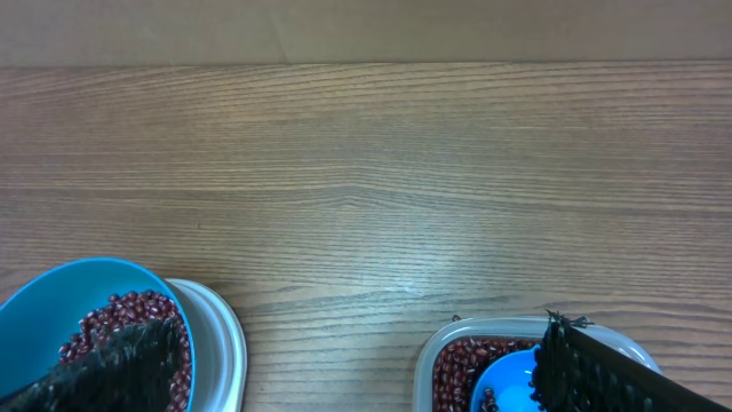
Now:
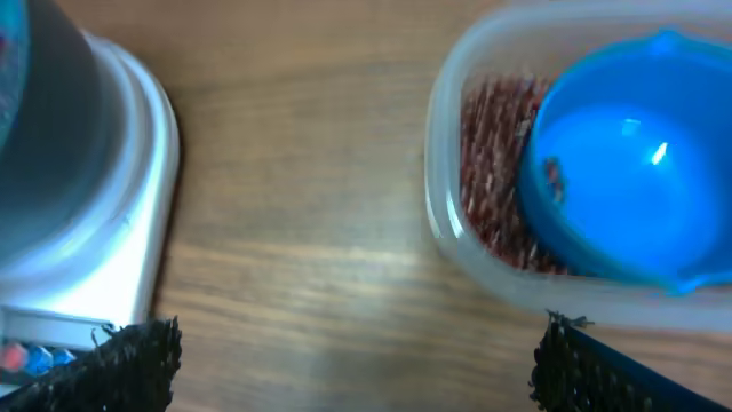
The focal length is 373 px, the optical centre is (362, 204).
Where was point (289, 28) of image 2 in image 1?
[319, 267]
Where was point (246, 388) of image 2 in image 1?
out of view
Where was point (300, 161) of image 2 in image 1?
[329, 369]
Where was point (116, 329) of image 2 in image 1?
out of view
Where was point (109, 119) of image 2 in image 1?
[215, 366]
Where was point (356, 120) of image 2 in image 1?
[365, 339]
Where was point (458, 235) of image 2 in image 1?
out of view
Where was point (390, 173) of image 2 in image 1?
[389, 379]
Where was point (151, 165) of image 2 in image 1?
[233, 381]
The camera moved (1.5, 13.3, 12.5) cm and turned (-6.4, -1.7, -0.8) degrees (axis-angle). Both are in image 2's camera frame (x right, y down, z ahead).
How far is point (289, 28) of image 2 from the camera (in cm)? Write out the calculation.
Same point in image 1: (319, 267)
Lens distortion: small
Corrected for the turn = (319, 267) rotated by (6.4, 1.7, 0.8) degrees = (330, 224)
Shift in y = 224 - 28 = 196 px
Pixels from centre = 224 - 204 = 20 px
Depth = (focal length * move down - pixels from centre * move ahead) / shift = (373 * 13.3 - 20 * 12.5) / 196 = (4960.9 - 250) / 196 = 4710.9 / 196 = 24.0 cm
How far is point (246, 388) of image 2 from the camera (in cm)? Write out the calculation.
Same point in image 1: out of view, so can't triangulate
Depth by eye ~ 19.3 cm
